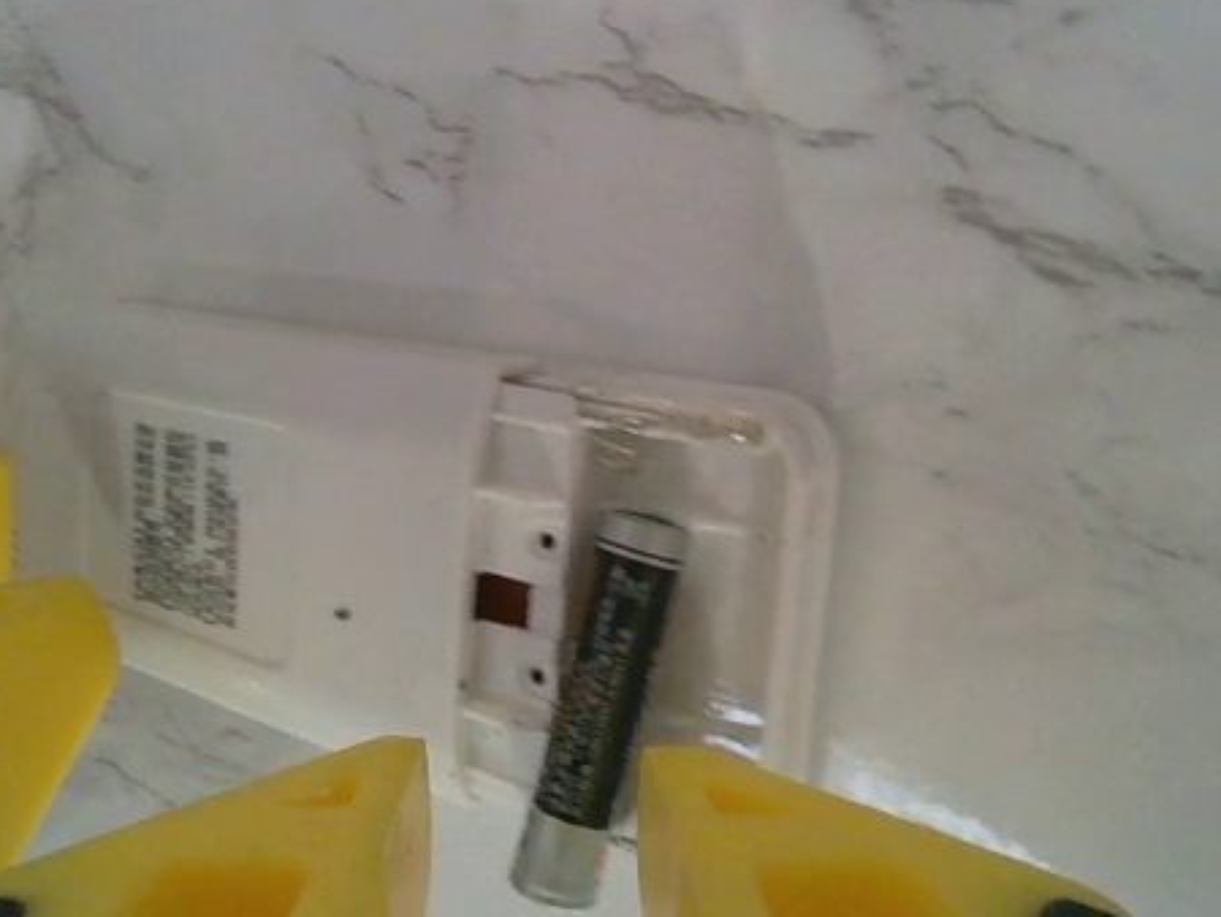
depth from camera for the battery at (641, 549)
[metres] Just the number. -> 0.114
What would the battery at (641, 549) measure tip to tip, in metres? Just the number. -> 0.045
